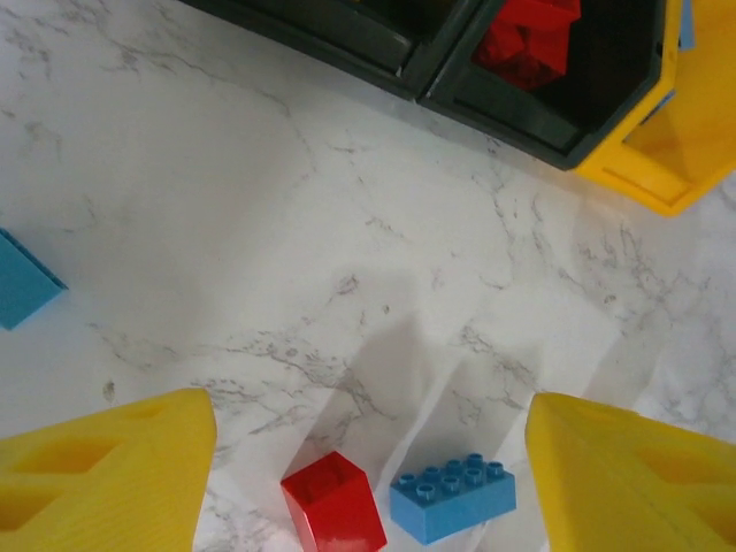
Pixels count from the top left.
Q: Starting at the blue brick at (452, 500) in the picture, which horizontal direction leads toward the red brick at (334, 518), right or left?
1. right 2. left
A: 2.
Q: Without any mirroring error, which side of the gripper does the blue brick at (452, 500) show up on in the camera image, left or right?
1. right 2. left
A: 1.
